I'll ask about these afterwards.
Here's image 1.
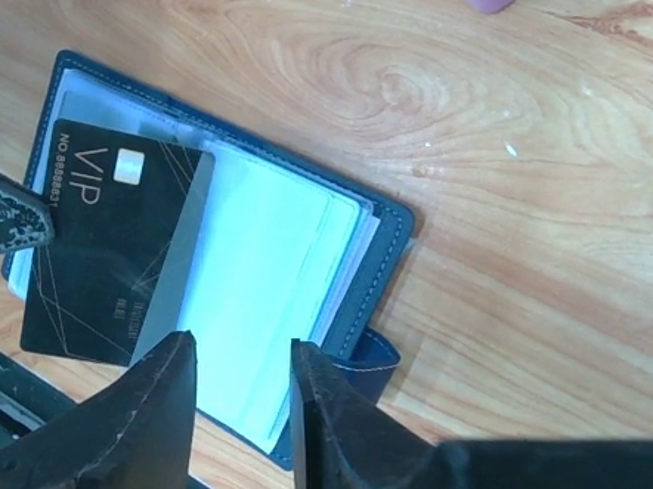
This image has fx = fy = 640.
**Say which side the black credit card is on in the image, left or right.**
left

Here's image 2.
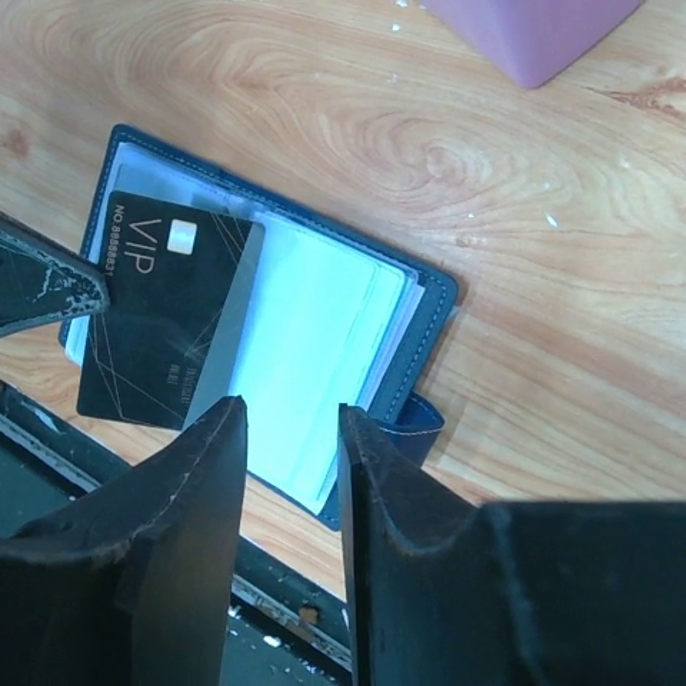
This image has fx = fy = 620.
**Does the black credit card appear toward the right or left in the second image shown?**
left

